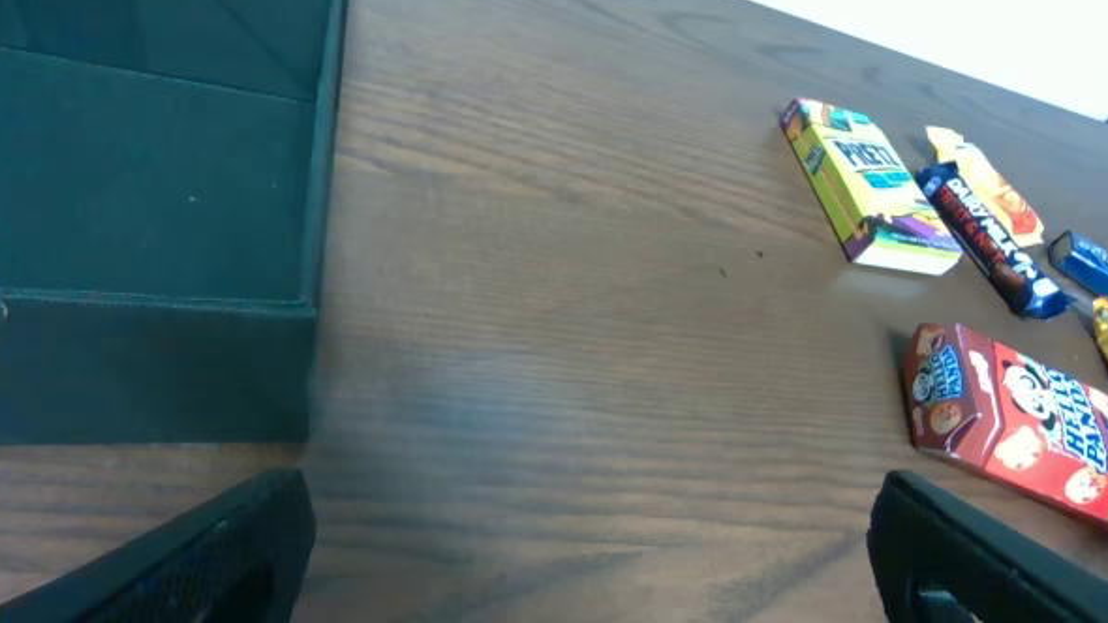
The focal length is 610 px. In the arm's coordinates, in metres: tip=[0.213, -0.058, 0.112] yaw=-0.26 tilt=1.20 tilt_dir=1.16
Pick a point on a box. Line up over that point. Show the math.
Box: at (892, 235)
Where the gripper would land: below the picture
Offset right in the picture ≈ 0.245 m
Offset up in the picture ≈ 0.240 m
Picture right, in the arm's axes = (cos(yaw), sin(yaw)) = (cos(-0.26), sin(-0.26)) = (0.966, -0.257)
Picture up, in the arm's axes = (-sin(yaw), cos(yaw)) = (0.257, 0.966)
Move = offset right × picture right + offset up × picture up = 0.245 × (0.966, -0.257) + 0.240 × (0.257, 0.966) = (0.298, 0.169) m
Goal = tip + move = (0.213, -0.058) + (0.298, 0.169) = (0.511, 0.111) m
Distance to move = √(0.298² + 0.169²) = 0.343 m
Lined up to begin with (within 0.02 m)? 0.343 ≥ 0.02, so no
